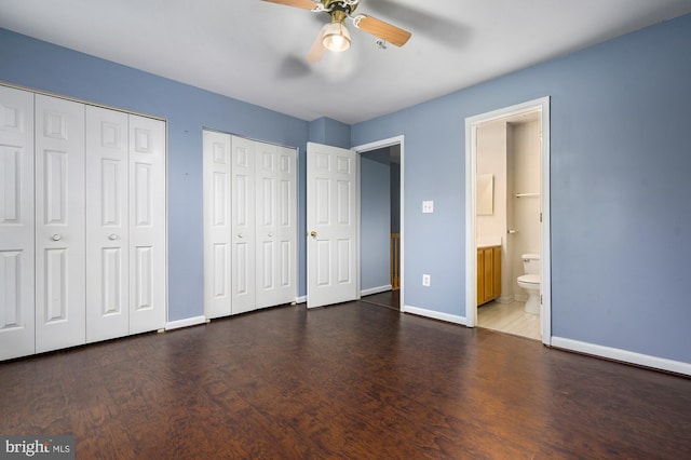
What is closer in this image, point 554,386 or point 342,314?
point 554,386

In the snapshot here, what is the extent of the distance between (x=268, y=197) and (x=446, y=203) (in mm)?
2112

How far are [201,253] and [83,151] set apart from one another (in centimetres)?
132

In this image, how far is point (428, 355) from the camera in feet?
8.31

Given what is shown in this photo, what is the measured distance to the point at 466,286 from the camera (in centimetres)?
329

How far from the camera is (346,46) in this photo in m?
2.06

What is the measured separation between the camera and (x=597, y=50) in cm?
251

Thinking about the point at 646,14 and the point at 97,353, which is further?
the point at 97,353

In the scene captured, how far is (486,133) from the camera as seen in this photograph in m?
4.47

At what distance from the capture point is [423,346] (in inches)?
108

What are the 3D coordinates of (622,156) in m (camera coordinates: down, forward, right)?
(-0.56, 2.41, 2.11)

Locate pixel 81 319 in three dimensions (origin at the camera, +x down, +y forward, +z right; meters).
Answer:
(0.75, 2.67, -2.22)

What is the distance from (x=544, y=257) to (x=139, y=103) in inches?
155

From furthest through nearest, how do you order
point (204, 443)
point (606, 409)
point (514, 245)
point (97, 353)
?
point (514, 245)
point (97, 353)
point (606, 409)
point (204, 443)

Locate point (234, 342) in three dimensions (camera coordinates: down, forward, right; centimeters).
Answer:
(100, 282, -98)

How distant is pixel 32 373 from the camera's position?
220cm

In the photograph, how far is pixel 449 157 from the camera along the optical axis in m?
3.43

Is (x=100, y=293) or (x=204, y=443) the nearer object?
(x=204, y=443)

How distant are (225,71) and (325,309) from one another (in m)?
2.82

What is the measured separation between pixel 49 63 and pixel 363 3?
8.29ft

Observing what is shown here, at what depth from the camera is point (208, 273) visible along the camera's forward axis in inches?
135

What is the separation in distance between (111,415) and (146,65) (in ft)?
9.17

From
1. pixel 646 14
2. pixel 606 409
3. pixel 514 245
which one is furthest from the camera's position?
pixel 514 245
